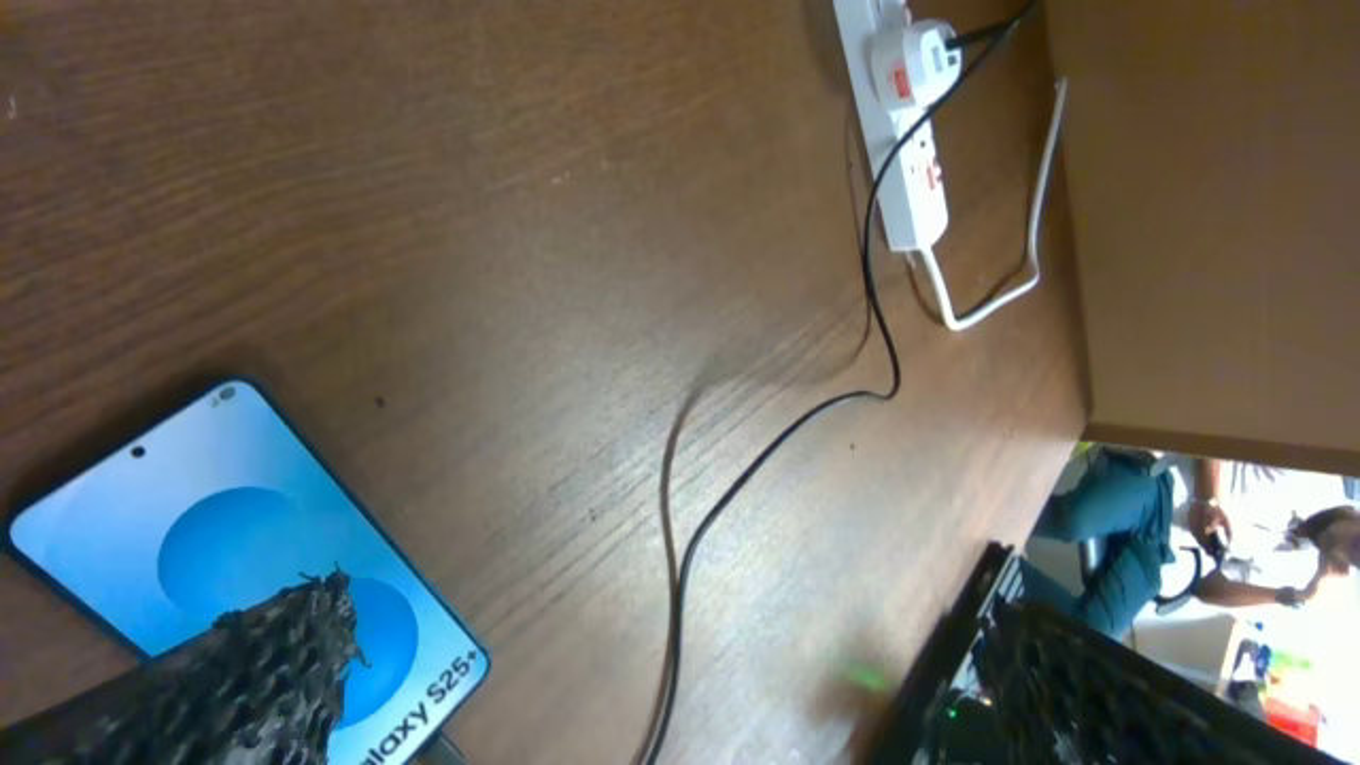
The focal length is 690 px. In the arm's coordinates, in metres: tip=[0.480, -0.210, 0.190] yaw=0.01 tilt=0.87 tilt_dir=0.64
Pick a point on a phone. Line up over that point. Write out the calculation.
Phone: pixel (209, 517)
Going straight down, the gripper lands at: (294, 484)
Gap right in the image ≈ -0.024 m
Gap up in the image ≈ -0.009 m
Image right, in the arm's axes = (cos(yaw), sin(yaw)) = (cos(0.01), sin(0.01)) = (1.000, 0.010)
Image up, in the arm's axes = (-sin(yaw), cos(yaw)) = (-0.010, 1.000)
Move = gap right × image right + gap up × image up = -0.024 × (1.000, 0.010) + (-0.009) × (-0.010, 1.000) = (-0.024, -0.009) m
Target = tip + move = (0.480, -0.210) + (-0.024, -0.009) = (0.456, -0.219) m
Length of the move = √((-0.024)² + (-0.009)²) = 0.026 m
Lined up already (within 0.02 m)? 0.026 ≥ 0.02, so no
